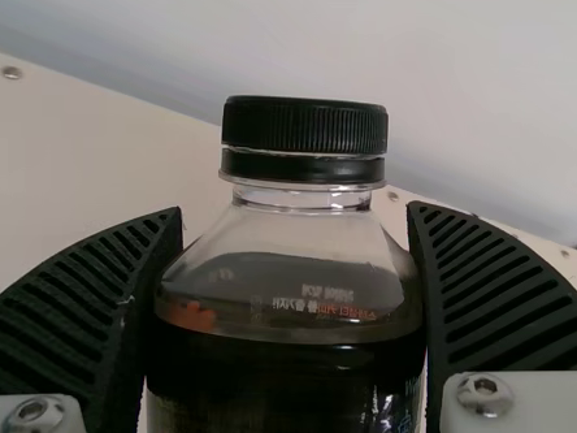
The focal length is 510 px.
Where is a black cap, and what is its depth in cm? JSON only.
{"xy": [334, 130], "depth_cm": 10.2}
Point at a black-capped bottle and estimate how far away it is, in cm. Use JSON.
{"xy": [287, 341], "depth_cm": 8.5}
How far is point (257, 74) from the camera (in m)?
0.564
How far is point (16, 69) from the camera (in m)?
0.418
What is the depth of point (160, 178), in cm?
44.9
